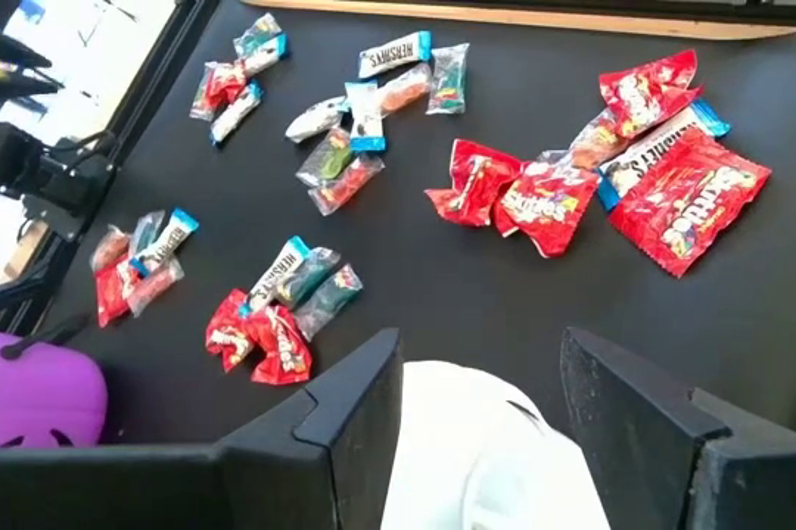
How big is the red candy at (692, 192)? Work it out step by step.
Physical span ≈ 8.1 cm
Edges: (641, 248), (730, 152)
Span in pixels = √((730 - 641)² + (248 - 152)²) = 131 px
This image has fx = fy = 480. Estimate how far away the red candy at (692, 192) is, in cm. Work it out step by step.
Depth = focal length · physical span / span in pixels = 480 · 8.1 / 131 = 29.7 cm
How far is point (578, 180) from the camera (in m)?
0.34
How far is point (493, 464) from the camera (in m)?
0.32
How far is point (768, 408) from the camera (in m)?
0.26
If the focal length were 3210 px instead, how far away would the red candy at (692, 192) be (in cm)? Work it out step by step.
Depth = focal length · physical span / span in pixels = 3210 · 8.1 / 131 = 198.5 cm
